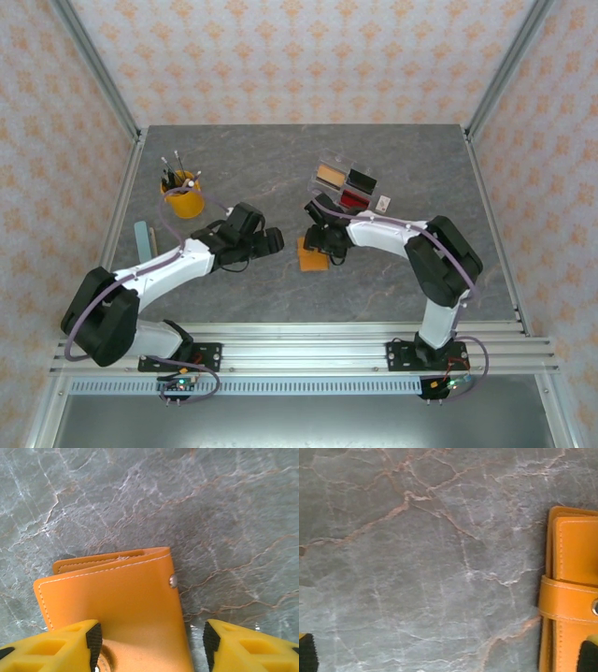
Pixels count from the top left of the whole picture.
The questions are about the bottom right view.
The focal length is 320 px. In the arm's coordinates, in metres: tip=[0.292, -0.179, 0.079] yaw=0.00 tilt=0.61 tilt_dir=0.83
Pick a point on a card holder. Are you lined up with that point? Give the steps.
Card holder: pixel (595, 548)
Spot straight below the gripper: (388, 601)
Gap right in the image ≈ 0.119 m
Gap up in the image ≈ 0.022 m
Image right, in the arm's axes = (cos(yaw), sin(yaw)) = (cos(0.00), sin(0.00)) = (1.000, 0.000)
Image up, in the arm's axes = (-sin(yaw), cos(yaw)) = (0.000, 1.000)
Move = gap right × image right + gap up × image up = 0.119 × (1.000, 0.000) + 0.022 × (0.000, 1.000) = (0.119, 0.022) m
Target = tip + move = (0.292, -0.179) + (0.119, 0.022) = (0.411, -0.157) m
Length of the move = √(0.119² + 0.022²) = 0.121 m
Lined up (within 0.02 m)? 0.121 ≥ 0.02, so no
